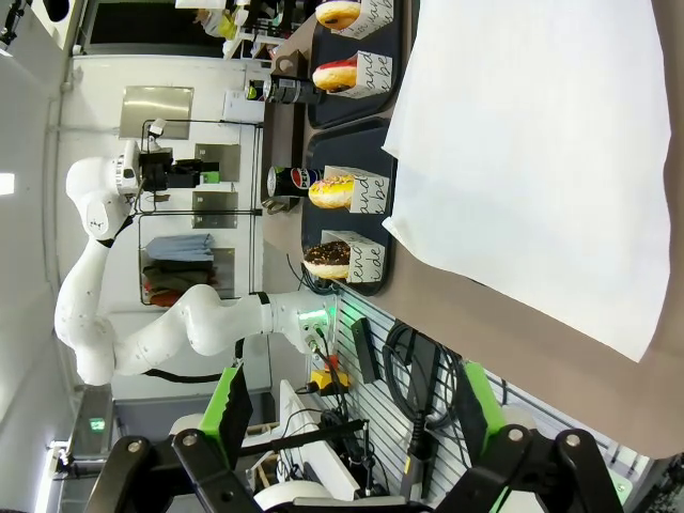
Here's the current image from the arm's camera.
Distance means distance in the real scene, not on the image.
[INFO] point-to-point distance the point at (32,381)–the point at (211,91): 3524 millimetres
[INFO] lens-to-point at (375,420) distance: 870 millimetres
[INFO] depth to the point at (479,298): 384 millimetres
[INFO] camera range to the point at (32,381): 2714 millimetres
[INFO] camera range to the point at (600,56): 222 millimetres
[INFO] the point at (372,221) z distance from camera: 571 millimetres
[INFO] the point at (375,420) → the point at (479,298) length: 595 millimetres
